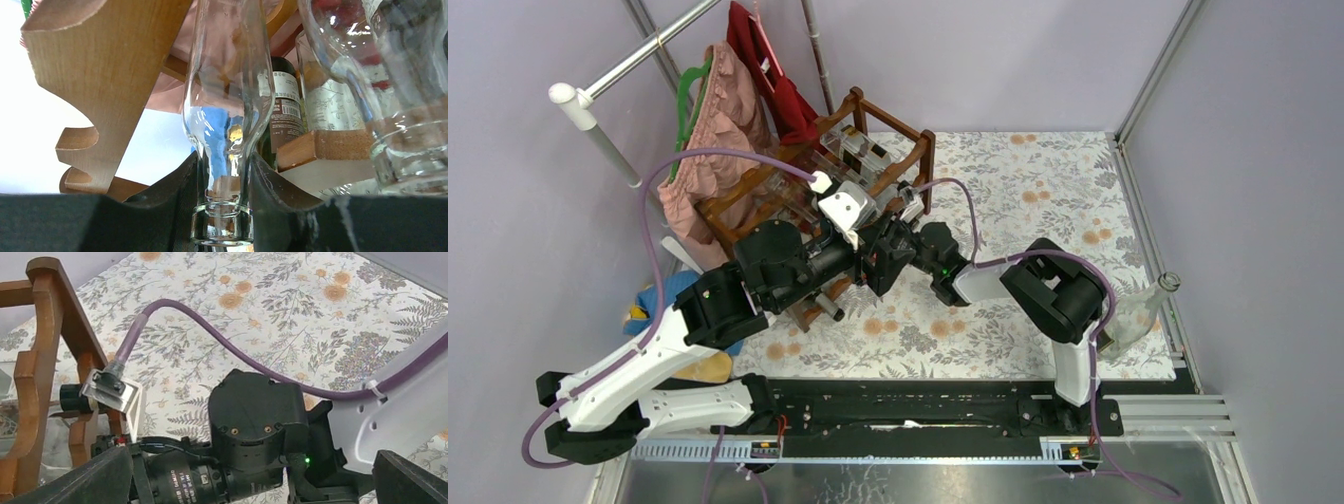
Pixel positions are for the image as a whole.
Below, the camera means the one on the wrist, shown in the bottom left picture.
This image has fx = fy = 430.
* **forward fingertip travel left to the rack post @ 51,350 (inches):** 7.6
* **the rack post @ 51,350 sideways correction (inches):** left by 7.1
